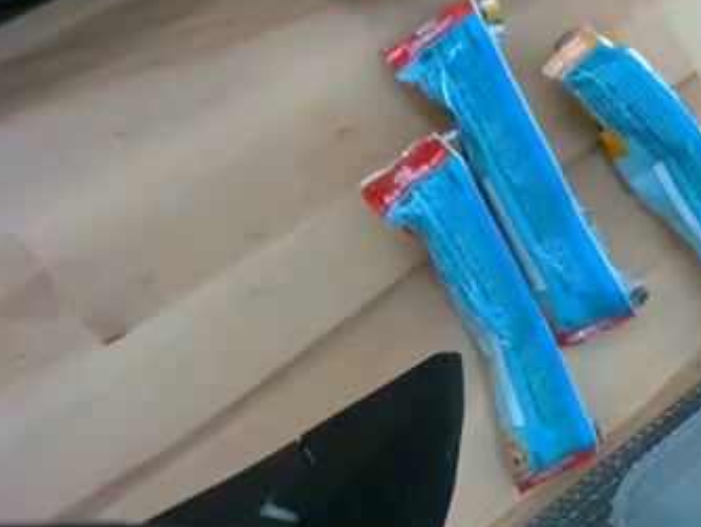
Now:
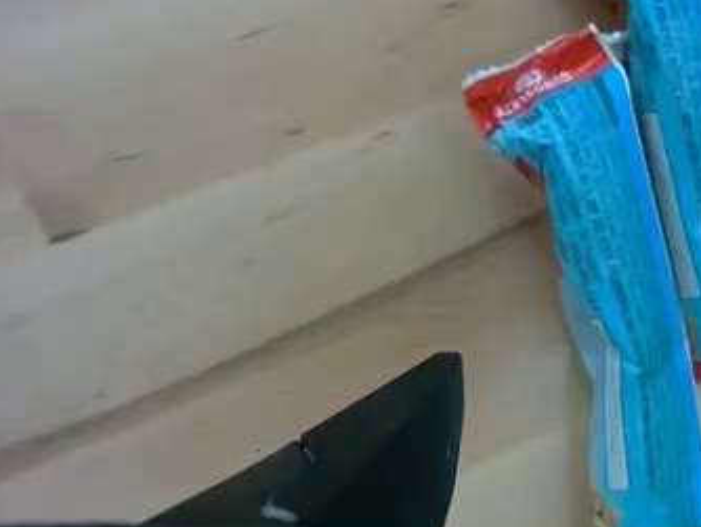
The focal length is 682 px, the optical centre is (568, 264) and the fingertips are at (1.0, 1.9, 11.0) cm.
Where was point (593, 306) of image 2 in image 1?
[472, 308]
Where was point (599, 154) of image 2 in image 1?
[455, 213]
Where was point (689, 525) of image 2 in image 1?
[577, 443]
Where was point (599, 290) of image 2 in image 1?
[474, 298]
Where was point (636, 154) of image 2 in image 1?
[481, 208]
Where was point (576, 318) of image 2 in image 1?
[466, 319]
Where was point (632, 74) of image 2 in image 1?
[468, 157]
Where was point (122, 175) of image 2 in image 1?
[144, 290]
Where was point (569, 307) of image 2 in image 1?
[461, 313]
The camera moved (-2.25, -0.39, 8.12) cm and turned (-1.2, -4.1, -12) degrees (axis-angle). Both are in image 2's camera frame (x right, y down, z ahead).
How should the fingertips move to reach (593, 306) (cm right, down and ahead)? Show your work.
Match in image 1: (472, 308)
Lens distortion: small
Corrected for the turn = (472, 308) rotated by (1.2, 4.1, 12) degrees = (516, 278)
Disparity in x = 516 − 593 = -77 px
Pixels from centre = 516 − 568 = -52 px
Depth = (focal length × move right − pixels from centre × move ahead) / disparity = (682 × (-2.25) − (-52) × 8.12) / (-77) = (-1534.5 − (-422.24)) / (-77) = -1112.26 / (-77) = 14.4 cm
Right of the camera = (x − centre x) × depth / focal length = (593 − 568) × 14.4 / 682 = 0.5 cm
Down from the camera = (y − centre y) × depth / focal length = (306 − 264) × 14.4 / 682 = 0.9 cm
From the fingertips = (right, down, depth) − fingertips = (0.5, 0.9, 14.4) − (1.0, 1.9, 11.0) = (-0.5, -1.0, 3.4) cm
Between the fingers? no
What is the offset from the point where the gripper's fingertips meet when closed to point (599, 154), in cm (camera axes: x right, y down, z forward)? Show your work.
Match in image 1: (455, 213)
Lens distortion: small
Corrected for the turn = (455, 213) rotated by (1.2, 4.1, 12) degrees = (519, 182)
Disparity in x = 519 − 599 = -80 px
Pixels from centre = 519 − 568 = -49 px
Depth = (focal length × move right − pixels from centre × move ahead) / disparity = (682 × (-2.25) − (-49) × 8.12) / (-80) = (-1534.5 − (-397.88)) / (-80) = -1136.62 / (-80) = 14.2 cm
Right of the camera = (x − centre x) × depth / focal length = (599 − 568) × 14.2 / 682 = 0.6 cm
Down from the camera = (y − centre y) × depth / focal length = (154 − 264) × 14.2 / 682 = -2.3 cm
From the fingertips = (right, down, depth) − fingertips = (0.6, -2.3, 14.2) − (1.0, 1.9, 11.0) = (-0.4, -4.2, 3.2) cm
Between the fingers? no
